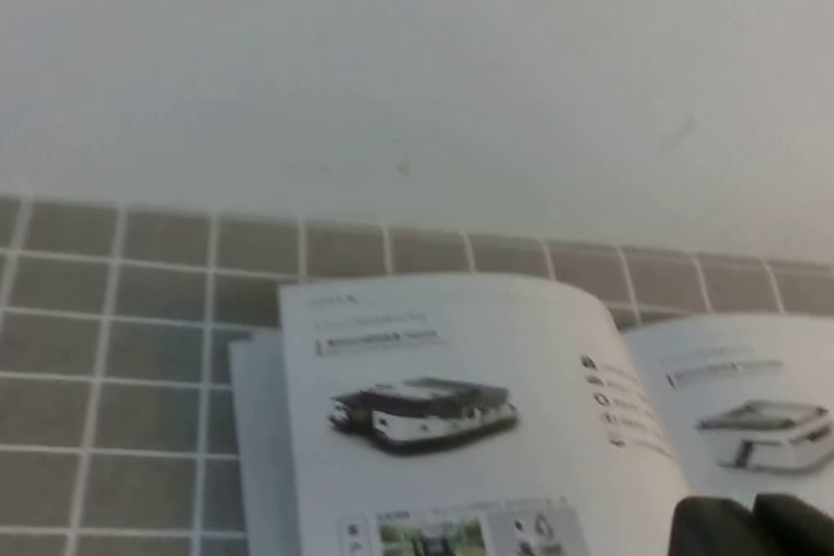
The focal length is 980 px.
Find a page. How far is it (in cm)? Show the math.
Pixel: (491, 486)
Edge pixels: (297, 487), (684, 487)
Span in the image = 684 - 297 = 387 px
Real span ≈ 18.0 cm
Distance from the camera = focal length * real span / span in the image = 980 * 18.0 / 387 = 45.6 cm
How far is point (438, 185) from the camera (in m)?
0.524
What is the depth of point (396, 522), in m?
0.408
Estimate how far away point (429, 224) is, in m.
0.549
